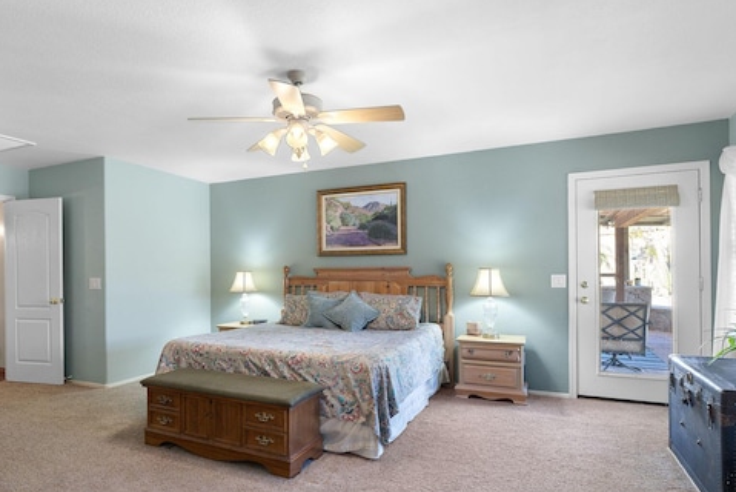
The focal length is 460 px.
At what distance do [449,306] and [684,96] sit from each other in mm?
2604

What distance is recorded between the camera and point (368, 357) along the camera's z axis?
10.2ft

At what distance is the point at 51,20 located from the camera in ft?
7.31

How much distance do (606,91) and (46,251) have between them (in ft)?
18.4

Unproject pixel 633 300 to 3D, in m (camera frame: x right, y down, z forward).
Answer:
(2.42, 0.52, 4.48)

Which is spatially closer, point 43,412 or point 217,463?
point 217,463

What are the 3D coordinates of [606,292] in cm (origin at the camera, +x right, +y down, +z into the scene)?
(222, 46, 456)

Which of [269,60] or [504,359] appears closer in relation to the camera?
[269,60]

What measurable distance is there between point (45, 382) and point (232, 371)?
3075 millimetres

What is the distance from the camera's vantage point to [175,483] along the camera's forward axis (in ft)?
8.29

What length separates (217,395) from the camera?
2867 millimetres

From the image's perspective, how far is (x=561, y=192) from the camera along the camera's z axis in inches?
187

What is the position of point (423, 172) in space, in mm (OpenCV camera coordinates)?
(594, -803, 5279)

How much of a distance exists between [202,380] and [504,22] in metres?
2.83

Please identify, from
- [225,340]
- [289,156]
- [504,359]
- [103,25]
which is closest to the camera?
[103,25]

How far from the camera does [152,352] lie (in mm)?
5284

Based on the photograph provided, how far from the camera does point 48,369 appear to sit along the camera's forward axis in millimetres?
4790

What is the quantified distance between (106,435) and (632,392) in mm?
4579

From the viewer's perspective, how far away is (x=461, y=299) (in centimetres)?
505

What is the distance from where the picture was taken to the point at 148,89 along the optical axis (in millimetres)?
3131

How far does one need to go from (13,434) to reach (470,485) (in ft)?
11.0

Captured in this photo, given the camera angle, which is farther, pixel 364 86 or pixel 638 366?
pixel 638 366

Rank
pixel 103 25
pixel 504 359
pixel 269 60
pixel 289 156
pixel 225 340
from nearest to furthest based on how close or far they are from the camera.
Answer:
pixel 103 25
pixel 269 60
pixel 225 340
pixel 504 359
pixel 289 156
